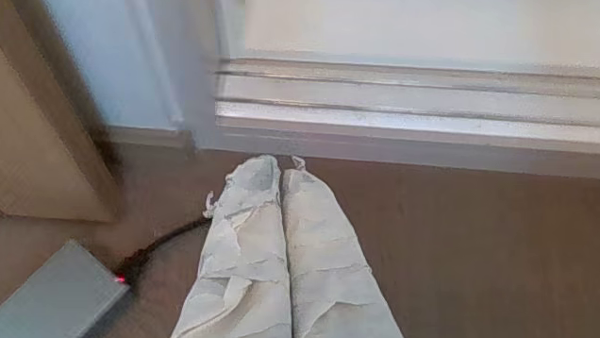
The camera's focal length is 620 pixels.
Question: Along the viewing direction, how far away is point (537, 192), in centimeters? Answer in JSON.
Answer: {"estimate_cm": 82.6}

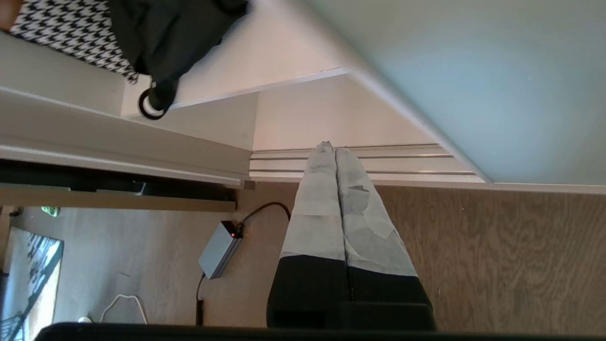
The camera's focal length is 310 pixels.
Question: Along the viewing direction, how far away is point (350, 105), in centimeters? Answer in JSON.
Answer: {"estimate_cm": 92.6}

